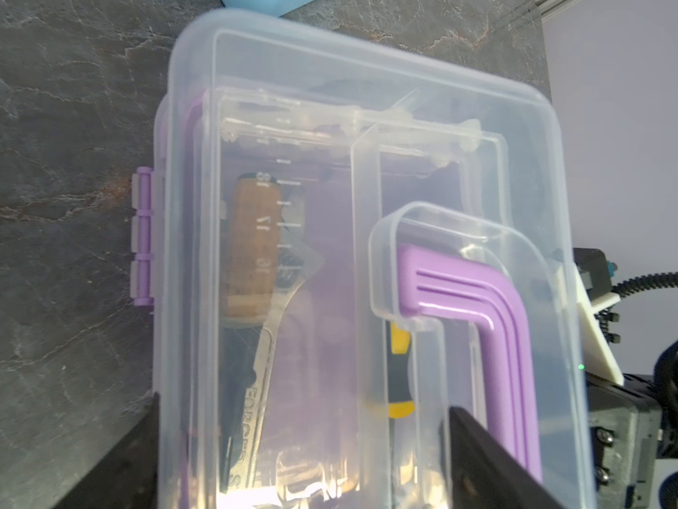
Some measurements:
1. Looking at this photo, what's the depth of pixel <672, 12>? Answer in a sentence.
It's about 55.0 cm away.
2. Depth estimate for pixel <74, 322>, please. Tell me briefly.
14.2 cm or so.
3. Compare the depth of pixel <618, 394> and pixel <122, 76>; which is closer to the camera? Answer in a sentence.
It looks like pixel <122, 76> is nearer.
